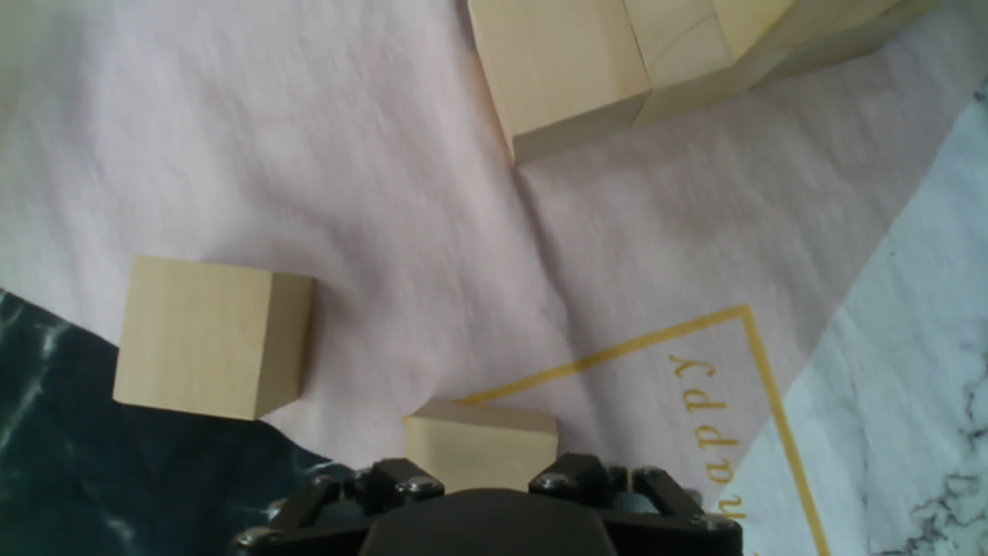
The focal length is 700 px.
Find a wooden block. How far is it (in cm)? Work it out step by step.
Location: (218, 317)
Edges: (124, 327), (302, 352)
Apparent span = √((302 - 124)² + (352 - 327)²) = 180 px
Physical span ≈ 7.4 cm
Depth = focal length · physical span / apparent span = 700 · 7.4 / 180 = 28.8 cm
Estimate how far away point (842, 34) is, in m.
0.28
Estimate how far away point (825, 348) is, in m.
0.33
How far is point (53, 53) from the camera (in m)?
0.35
